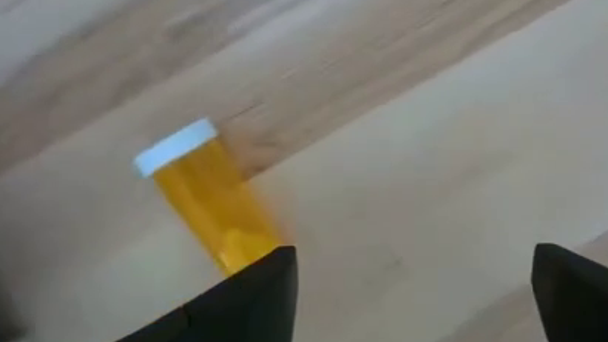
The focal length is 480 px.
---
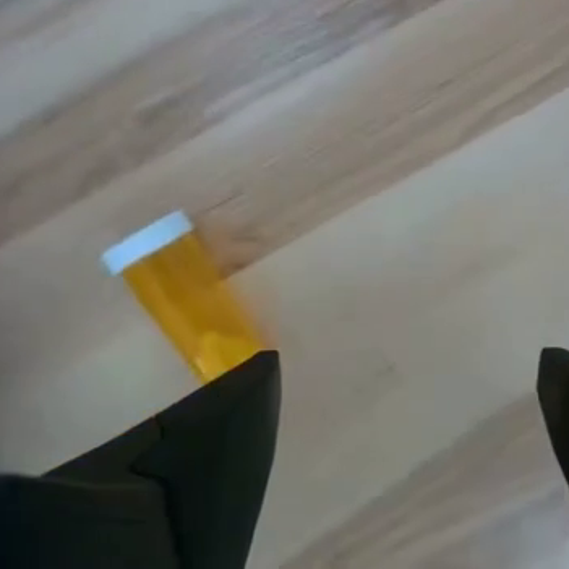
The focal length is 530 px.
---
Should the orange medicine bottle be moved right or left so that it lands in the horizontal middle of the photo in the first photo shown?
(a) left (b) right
(b)
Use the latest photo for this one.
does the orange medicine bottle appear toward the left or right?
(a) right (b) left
(b)
